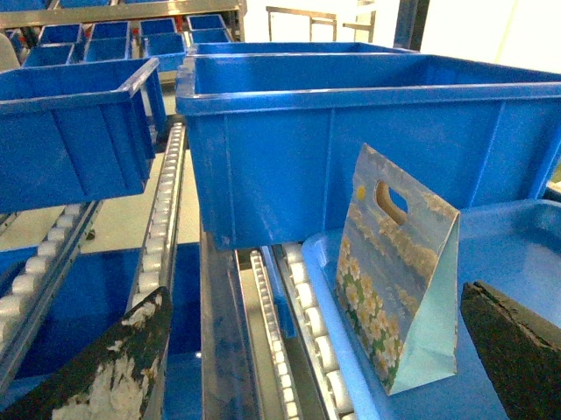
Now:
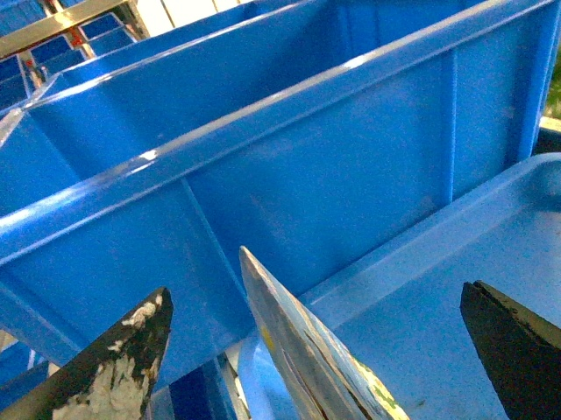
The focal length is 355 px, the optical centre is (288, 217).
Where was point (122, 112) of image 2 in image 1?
[248, 82]
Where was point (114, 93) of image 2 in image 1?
[251, 66]
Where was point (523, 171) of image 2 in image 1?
[526, 205]
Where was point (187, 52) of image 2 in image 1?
[310, 58]
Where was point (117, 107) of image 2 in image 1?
[247, 77]
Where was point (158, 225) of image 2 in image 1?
[309, 132]
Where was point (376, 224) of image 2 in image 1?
hidden
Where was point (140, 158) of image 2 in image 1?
[321, 90]
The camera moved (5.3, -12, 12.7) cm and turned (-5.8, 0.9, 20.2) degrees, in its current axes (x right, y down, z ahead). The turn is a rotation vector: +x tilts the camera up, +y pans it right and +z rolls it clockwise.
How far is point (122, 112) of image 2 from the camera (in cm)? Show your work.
Same point in image 1: (248, 82)
Lens distortion: small
Corrected for the turn = (248, 82) rotated by (5.8, -0.9, -20.2) degrees = (188, 64)
Disparity in x = 188 - 122 = 66 px
Pixels from centre = 188 - 288 = -100 px
Depth = (focal length * move right - pixels from centre * move ahead) / disparity = (355 * 5.3 - (-100) * 12.7) / 66 = (1881.5 - (-1270)) / 66 = 3151.5 / 66 = 47.8 cm
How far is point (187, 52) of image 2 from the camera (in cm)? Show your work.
Same point in image 1: (310, 58)
Lens distortion: small
Corrected for the turn = (310, 58) rotated by (5.8, -0.9, -20.2) degrees = (240, 17)
Disparity in x = 240 - 187 = 53 px
Pixels from centre = 240 - 288 = -48 px
Depth = (focal length * move right - pixels from centre * move ahead) / disparity = (355 * 5.3 - (-48) * 12.7) / 53 = (1881.5 - (-609.6)) / 53 = 2491.1 / 53 = 47.0 cm
